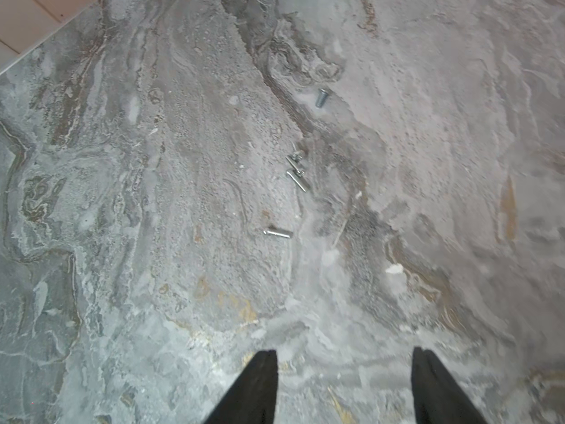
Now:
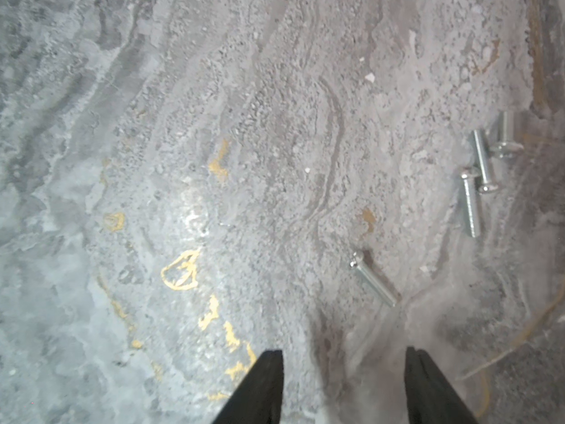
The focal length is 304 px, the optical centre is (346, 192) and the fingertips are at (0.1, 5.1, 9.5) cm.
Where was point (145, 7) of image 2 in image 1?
[144, 201]
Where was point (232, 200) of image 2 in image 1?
[209, 245]
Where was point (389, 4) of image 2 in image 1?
[236, 138]
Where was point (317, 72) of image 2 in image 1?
[221, 178]
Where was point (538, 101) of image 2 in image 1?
[304, 132]
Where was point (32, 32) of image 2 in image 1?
[101, 241]
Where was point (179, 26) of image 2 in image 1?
[161, 198]
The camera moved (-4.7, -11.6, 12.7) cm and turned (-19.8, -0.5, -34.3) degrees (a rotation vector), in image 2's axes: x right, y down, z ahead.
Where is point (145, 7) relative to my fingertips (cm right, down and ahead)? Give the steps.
In image 1: (144, 201)
Lens distortion: small
With the camera's turn undone = (144, 201) rotated by (19.8, 0.5, 34.3) degrees = (189, -33)
Disparity in x = 189 - 145 = 44 px
Pixels from centre = 189 - 346 = -157 px
Depth = (focal length × move right - pixels from centre × move ahead) / disparity = (304 × (-4.7) - (-157) × 12.7) / 44 = (-1428.8 - (-1993.9)) / 44 = 565.1 / 44 = 12.8 cm
Right of the camera ≈ -8.5 cm
Down from the camera ≈ -7.3 cm
From the fingertips = (right, down, depth) - fingertips = (-8.5, -7.3, 12.8) - (0.1, 5.1, 9.5) = (-8.6, -12.4, 3.3) cm
Is that point where the fingertips would close? no
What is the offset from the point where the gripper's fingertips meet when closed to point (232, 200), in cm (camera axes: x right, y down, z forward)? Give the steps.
In image 1: (209, 245)
Lens distortion: small
With the camera's turn undone = (209, 245) rotated by (19.8, 0.5, 34.3) degrees = (231, 55)
Disparity in y = 55 - 200 = -145 px
Pixels from centre = 55 - 192 = -137 px
Depth = (focal length × move down - pixels from centre × move ahead) / disparity = (304 × (-11.6) - (-137) × 12.7) / (-145) = (-3526.4 - (-1739.9)) / (-145) = -1786.5 / (-145) = 12.3 cm
Right of the camera = (x - centre x) × depth / focal length = (232 - 346) × 12.3 / 304 = -4.6 cm
Down from the camera = (y - centre y) × depth / focal length = (200 - 192) × 12.3 / 304 = 0.3 cm
From the fingertips = (right, down, depth) - fingertips = (-4.6, 0.3, 12.3) - (0.1, 5.1, 9.5) = (-4.7, -4.8, 2.8) cm
Is that point where the fingertips would close? no
